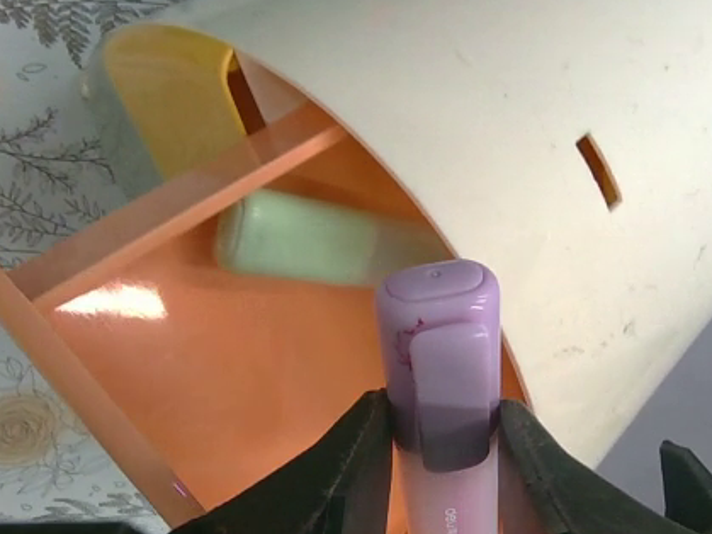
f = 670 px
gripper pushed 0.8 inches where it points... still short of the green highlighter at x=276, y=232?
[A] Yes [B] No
A
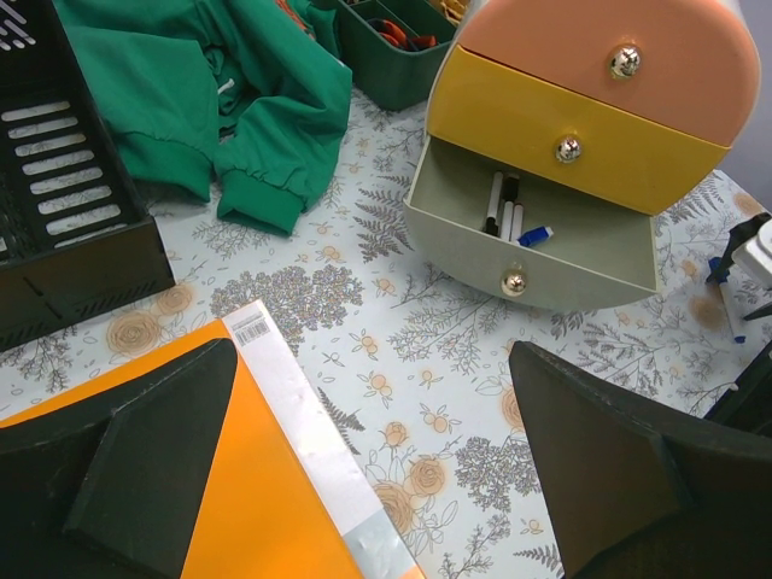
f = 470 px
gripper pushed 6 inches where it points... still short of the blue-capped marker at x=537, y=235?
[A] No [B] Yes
B
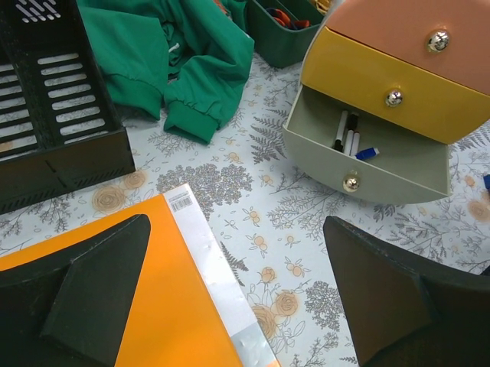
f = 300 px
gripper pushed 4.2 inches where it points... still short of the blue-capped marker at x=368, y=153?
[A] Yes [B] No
A
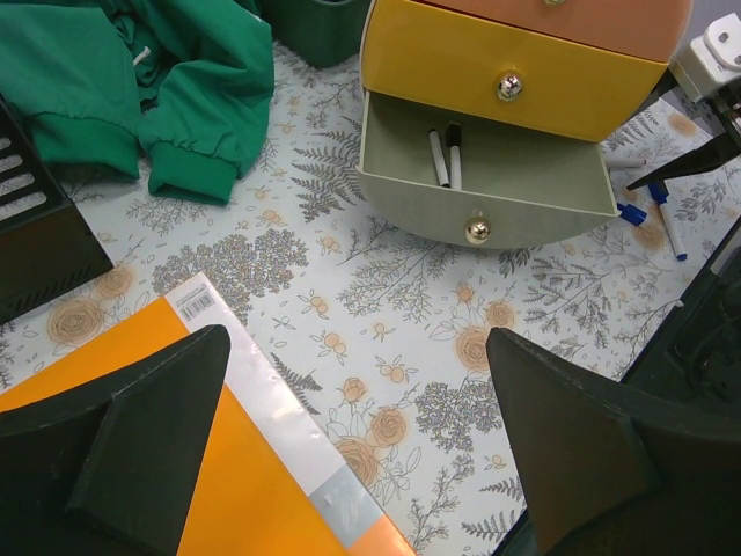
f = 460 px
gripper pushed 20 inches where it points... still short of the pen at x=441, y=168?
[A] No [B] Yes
A
